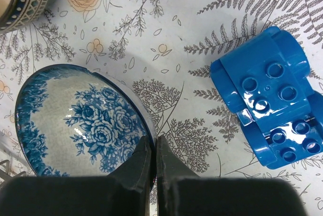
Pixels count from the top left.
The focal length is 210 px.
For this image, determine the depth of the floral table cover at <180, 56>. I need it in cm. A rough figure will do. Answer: 17 cm.
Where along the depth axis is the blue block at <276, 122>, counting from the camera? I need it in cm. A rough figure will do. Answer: 14 cm.
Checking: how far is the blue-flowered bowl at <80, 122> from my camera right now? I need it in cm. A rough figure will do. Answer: 18 cm.
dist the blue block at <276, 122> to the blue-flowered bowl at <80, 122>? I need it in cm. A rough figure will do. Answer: 15 cm.
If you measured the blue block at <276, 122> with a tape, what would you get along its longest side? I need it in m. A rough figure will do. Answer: 0.09 m.
